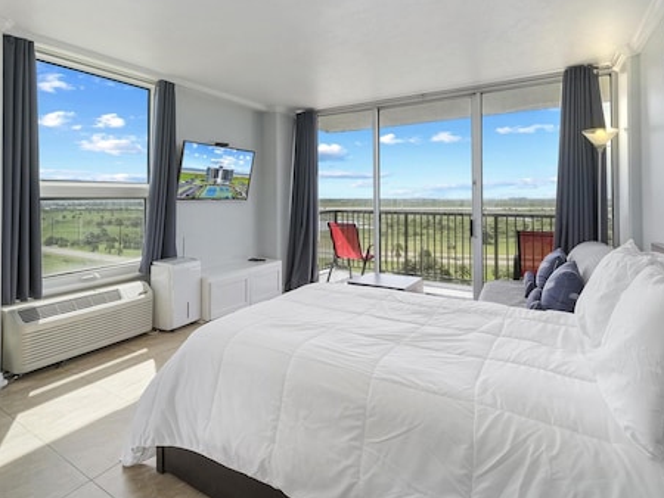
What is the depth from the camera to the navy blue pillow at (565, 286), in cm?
232.6
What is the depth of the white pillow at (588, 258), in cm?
275.6
